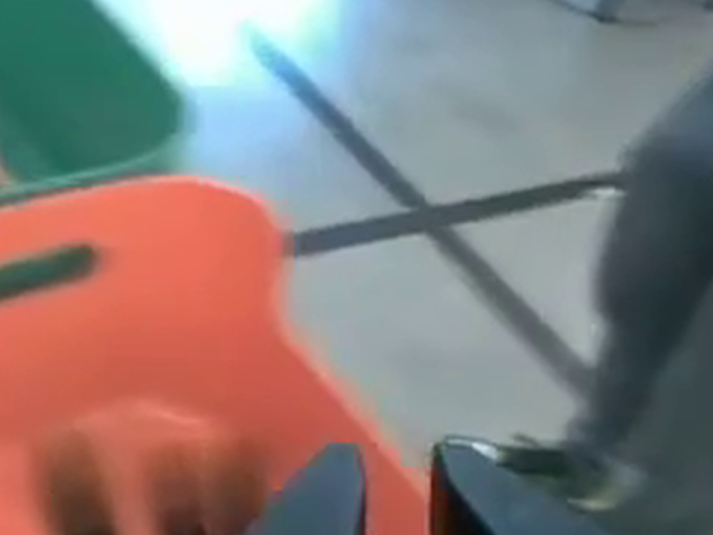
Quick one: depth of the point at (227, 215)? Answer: 395 mm
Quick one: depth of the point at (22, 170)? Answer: 548 mm
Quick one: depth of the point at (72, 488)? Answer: 395 mm
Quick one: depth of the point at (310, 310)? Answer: 1822 mm
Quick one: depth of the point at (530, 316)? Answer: 1952 mm
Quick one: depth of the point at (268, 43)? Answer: 2640 mm
